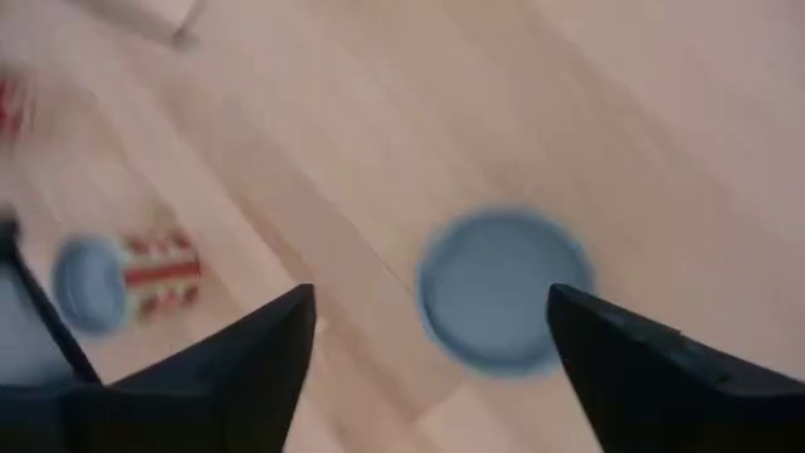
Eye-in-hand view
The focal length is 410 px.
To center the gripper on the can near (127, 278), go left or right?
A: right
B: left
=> B
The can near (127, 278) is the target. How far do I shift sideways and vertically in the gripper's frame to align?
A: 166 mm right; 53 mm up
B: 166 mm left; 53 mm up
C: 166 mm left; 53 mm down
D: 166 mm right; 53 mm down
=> C
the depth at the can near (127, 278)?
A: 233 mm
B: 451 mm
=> A
